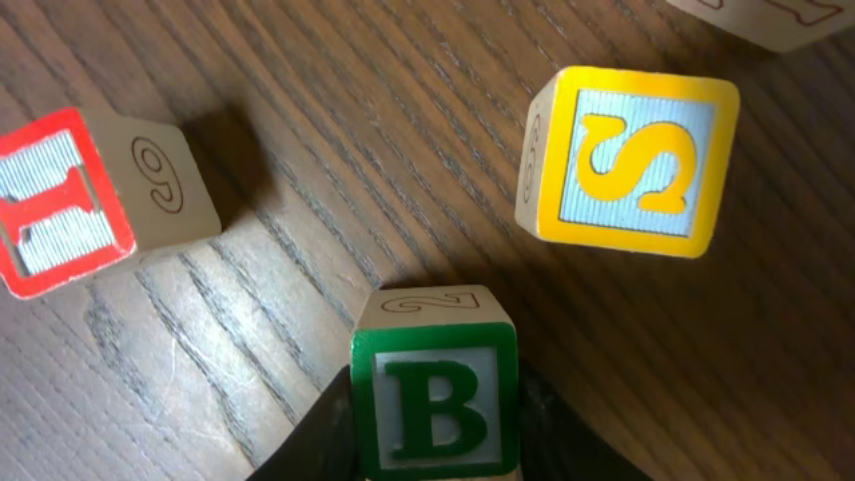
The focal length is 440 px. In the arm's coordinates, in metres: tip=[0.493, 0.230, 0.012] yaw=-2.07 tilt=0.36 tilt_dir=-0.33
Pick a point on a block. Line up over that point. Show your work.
Block: at (628, 140)
Going straight down, the gripper lands at: (422, 397)
Offset right in the image ≈ 0.034 m
Offset up in the image ≈ 0.052 m
Image right, in the arm's axes = (cos(yaw), sin(yaw)) = (cos(-2.07), sin(-2.07)) = (-0.479, -0.878)
Image up, in the arm's axes = (-sin(yaw), cos(yaw)) = (0.878, -0.479)
Move = offset right × image right + offset up × image up = 0.034 × (-0.479, -0.878) + 0.052 × (0.878, -0.479) = (0.029, -0.055) m
Target = tip + move = (0.493, 0.230) + (0.029, -0.055) = (0.522, 0.175) m
Length of the move = √(0.029² + (-0.055)²) = 0.062 m
Already lined up (within 0.02 m)? 0.062 ≥ 0.02, so no
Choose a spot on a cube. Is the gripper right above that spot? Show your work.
Cube: at (104, 201)
Going straight down, the gripper lands at: (422, 397)
Offset right in the image ≈ -0.059 m
Offset up in the image ≈ 0.042 m
Image right, in the arm's axes = (cos(yaw), sin(yaw)) = (cos(-2.07), sin(-2.07)) = (-0.479, -0.878)
Image up, in the arm's axes = (-sin(yaw), cos(yaw)) = (0.878, -0.479)
Move = offset right × image right + offset up × image up = -0.059 × (-0.479, -0.878) + 0.042 × (0.878, -0.479) = (0.065, 0.032) m
Target = tip + move = (0.493, 0.230) + (0.065, 0.032) = (0.558, 0.262) m
Length of the move = √(0.065² + 0.032²) = 0.072 m
Lined up (within 0.02 m)? 0.072 ≥ 0.02, so no
